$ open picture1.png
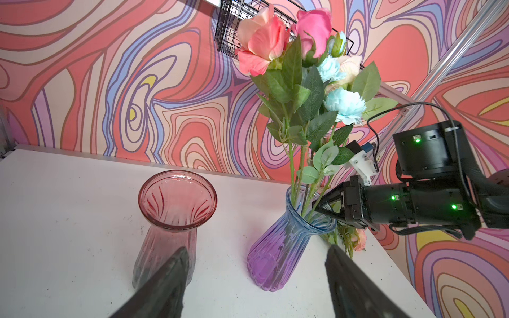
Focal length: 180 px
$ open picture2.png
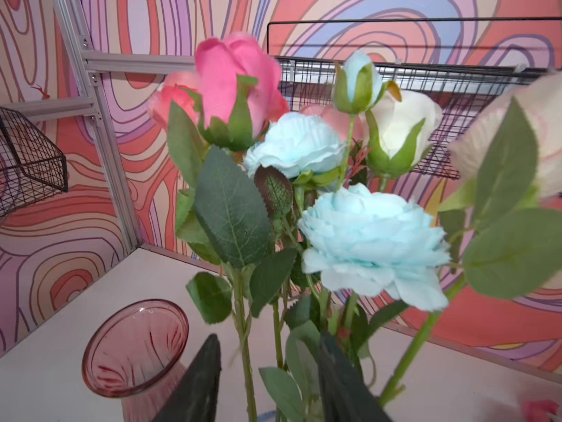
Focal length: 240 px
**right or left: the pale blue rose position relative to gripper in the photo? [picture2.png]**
right

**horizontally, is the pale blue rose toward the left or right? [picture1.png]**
right

